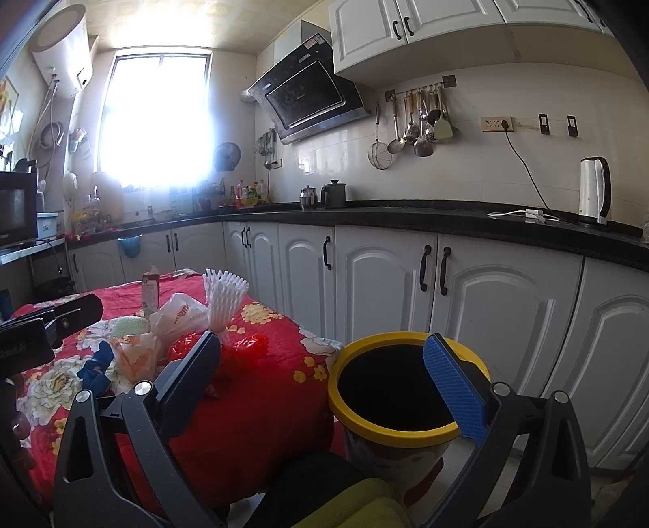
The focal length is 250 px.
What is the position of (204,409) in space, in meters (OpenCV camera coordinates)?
(-0.130, 0.157, 0.218)

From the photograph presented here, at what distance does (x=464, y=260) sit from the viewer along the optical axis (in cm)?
53.8

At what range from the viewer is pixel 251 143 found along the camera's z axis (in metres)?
2.286

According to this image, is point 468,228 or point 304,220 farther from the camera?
point 304,220

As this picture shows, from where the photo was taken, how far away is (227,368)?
0.846 ft

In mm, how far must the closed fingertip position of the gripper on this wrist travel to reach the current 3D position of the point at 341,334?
867

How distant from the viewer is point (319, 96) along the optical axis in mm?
1302

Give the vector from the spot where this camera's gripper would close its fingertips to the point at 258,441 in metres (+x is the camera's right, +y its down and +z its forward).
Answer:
(-0.073, 0.159, 0.093)

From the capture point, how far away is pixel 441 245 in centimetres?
58.3

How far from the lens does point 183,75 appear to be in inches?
66.75

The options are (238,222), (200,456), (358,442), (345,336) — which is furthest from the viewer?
(238,222)

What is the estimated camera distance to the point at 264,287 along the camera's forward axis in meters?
1.413

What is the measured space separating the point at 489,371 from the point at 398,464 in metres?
0.405

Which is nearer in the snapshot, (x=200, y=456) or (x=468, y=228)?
(x=200, y=456)

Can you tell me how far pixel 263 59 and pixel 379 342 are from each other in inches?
118.40

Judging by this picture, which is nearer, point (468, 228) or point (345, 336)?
point (468, 228)

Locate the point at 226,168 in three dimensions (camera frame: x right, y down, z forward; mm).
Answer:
(-941, -961, 2174)

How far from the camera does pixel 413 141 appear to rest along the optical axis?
1090 millimetres

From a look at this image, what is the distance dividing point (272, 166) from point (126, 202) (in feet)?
4.627

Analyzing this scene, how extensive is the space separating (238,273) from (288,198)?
0.748 m

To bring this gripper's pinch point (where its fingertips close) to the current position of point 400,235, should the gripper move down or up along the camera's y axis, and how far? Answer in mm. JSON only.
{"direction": "up", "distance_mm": 125}

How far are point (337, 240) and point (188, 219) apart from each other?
1284mm

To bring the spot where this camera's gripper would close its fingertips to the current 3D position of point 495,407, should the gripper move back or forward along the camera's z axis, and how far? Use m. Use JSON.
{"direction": "back", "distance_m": 0.074}

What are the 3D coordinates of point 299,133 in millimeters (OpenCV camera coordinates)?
(-172, -990, 1654)

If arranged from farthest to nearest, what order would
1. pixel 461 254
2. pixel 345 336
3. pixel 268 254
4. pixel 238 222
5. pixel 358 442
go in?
1. pixel 238 222
2. pixel 268 254
3. pixel 345 336
4. pixel 461 254
5. pixel 358 442

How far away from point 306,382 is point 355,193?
133.8 centimetres

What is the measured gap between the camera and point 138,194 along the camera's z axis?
170.1 centimetres
